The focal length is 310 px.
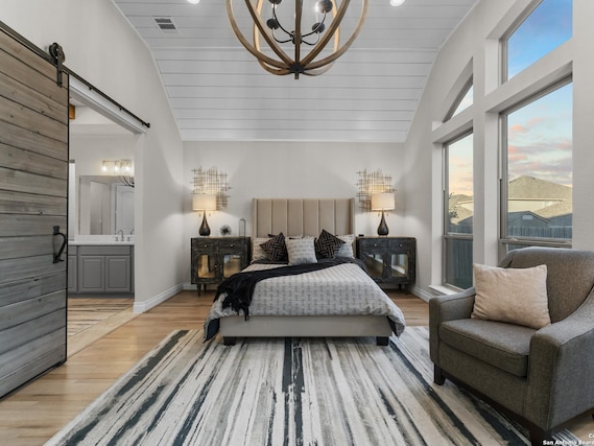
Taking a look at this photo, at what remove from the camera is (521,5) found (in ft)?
8.96

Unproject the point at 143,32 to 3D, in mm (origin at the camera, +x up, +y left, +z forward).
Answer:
(2344, 1893, 3781)

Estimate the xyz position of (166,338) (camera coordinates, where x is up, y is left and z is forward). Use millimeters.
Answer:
(-1146, 1290, 3030)

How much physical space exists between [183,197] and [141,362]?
3155 millimetres

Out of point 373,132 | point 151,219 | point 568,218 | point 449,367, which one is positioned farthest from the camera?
point 373,132

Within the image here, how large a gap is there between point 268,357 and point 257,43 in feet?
8.19

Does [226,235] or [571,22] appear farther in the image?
[226,235]

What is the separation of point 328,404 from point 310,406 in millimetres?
116

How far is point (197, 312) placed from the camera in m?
3.92

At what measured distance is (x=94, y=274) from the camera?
4.55 metres

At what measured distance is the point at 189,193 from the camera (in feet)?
17.1

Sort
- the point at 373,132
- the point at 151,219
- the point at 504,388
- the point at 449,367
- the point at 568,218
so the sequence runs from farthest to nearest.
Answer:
1. the point at 373,132
2. the point at 151,219
3. the point at 568,218
4. the point at 449,367
5. the point at 504,388

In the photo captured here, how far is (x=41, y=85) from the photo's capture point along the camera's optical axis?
2278 millimetres

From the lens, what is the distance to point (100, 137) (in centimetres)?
507

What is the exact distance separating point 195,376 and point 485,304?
2148mm

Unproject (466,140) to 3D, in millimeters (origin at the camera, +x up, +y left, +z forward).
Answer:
(1041, -2134, 3846)

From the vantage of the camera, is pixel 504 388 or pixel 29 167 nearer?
pixel 504 388

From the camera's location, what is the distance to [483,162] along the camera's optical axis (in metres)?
3.15

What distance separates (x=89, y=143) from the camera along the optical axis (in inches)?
199

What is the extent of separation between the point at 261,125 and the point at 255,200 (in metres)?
1.21

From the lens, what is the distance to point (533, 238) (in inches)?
108

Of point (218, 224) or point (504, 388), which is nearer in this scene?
point (504, 388)

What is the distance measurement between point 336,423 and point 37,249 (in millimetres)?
2394
